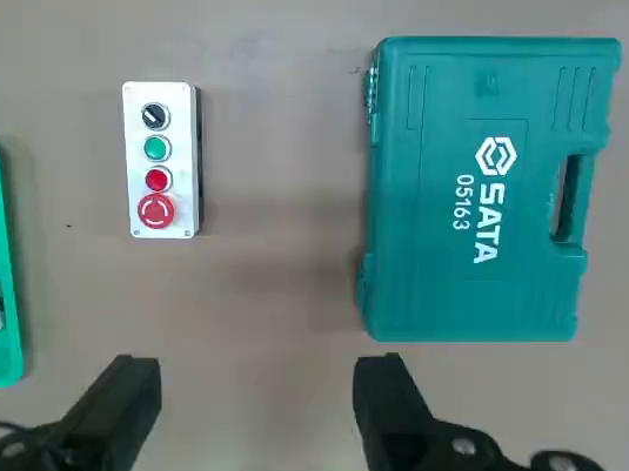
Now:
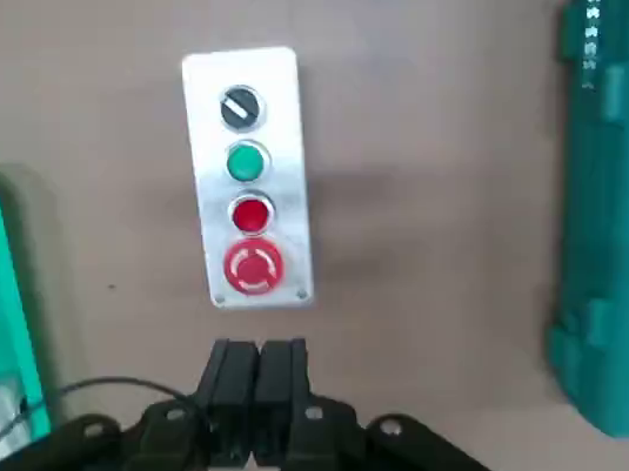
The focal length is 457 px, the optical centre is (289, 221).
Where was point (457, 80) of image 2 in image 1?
[301, 110]
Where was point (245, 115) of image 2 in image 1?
[155, 121]
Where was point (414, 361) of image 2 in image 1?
[270, 292]
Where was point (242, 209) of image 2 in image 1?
[151, 176]
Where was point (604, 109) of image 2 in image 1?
[371, 137]
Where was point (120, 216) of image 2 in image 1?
[79, 177]
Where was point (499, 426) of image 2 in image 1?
[325, 342]
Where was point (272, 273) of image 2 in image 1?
[167, 216]
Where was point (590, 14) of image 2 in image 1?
[372, 81]
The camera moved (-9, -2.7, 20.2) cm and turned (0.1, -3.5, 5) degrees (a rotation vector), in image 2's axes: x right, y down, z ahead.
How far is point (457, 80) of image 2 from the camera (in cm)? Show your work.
Match in image 1: (301, 110)
Lens distortion: small
Without the rotation = (301, 110) rotated by (-0.1, 3.5, -5) degrees = (319, 109)
Shift in x = 319 - 457 = -138 px
Pixels from centre = 319 - 289 = 30 px
Depth = (focal length · move right - pixels from centre · move ahead) / shift = (457 · (-9) - 30 · 20.2) / (-138) = (-4113 - 606) / (-138) = -4719 / (-138) = 34.2 cm
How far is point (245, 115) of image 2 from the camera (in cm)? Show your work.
Match in image 1: (155, 121)
Lens distortion: small
Without the rotation = (155, 121) rotated by (-0.1, 3.5, -5) degrees = (177, 134)
Shift in x = 177 - 245 = -68 px
Pixels from centre = 177 - 289 = -112 px
Depth = (focal length · move right - pixels from centre · move ahead) / shift = (457 · (-9) - (-112) · 20.2) / (-68) = (-4113 - (-2262.4)) / (-68) = -1850.6 / (-68) = 27.2 cm
